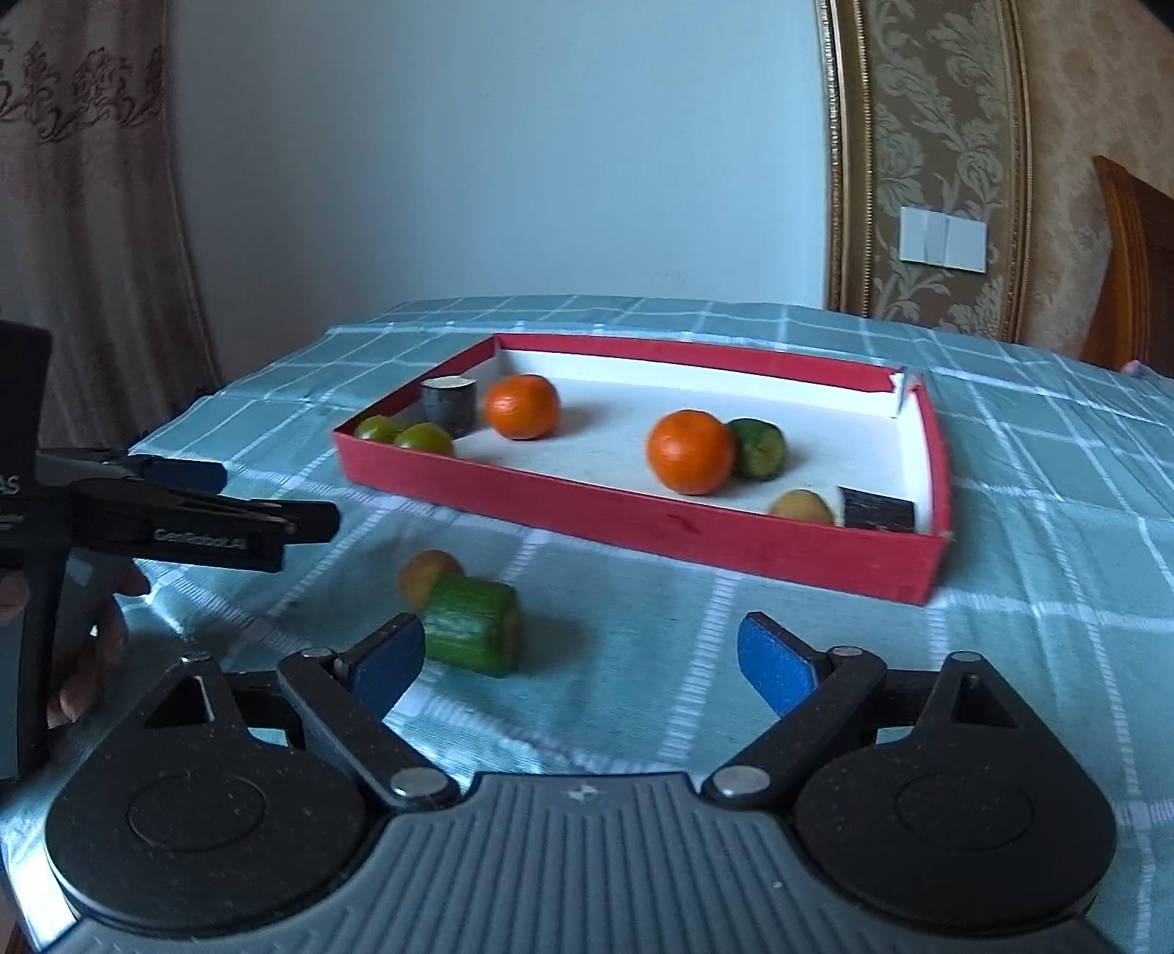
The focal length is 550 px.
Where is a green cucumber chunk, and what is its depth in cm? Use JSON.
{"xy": [470, 621], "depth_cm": 17.6}
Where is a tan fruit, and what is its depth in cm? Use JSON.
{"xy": [425, 568], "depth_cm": 20.8}
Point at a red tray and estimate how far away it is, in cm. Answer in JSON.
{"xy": [837, 415], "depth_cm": 33.8}
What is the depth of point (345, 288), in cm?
94.0
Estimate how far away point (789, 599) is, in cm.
20.8
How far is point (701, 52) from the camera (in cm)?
65.2
